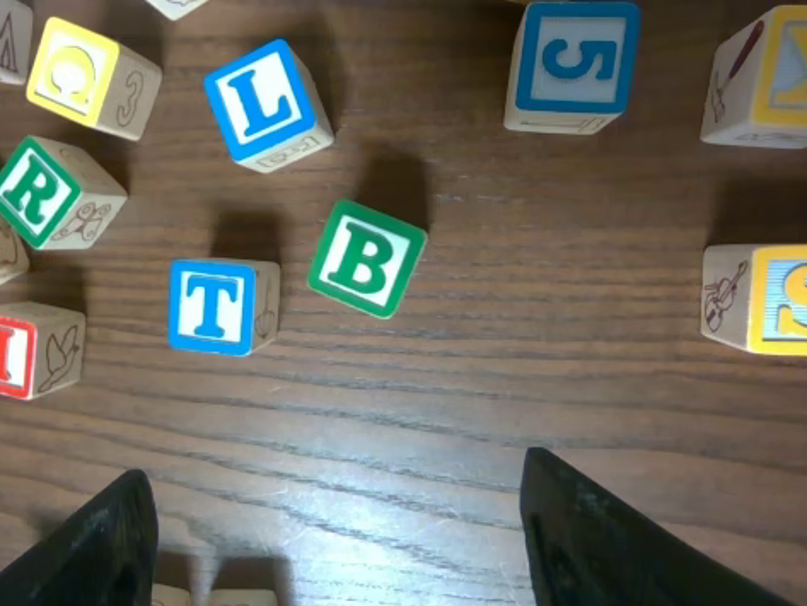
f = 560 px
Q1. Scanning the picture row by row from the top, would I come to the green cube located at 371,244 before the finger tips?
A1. Yes.

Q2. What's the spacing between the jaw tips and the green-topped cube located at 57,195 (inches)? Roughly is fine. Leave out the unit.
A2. 6

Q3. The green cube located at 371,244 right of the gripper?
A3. Yes.

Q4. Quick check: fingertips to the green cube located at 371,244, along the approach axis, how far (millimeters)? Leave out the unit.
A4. 92

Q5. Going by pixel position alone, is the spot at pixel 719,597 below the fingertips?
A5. Yes.

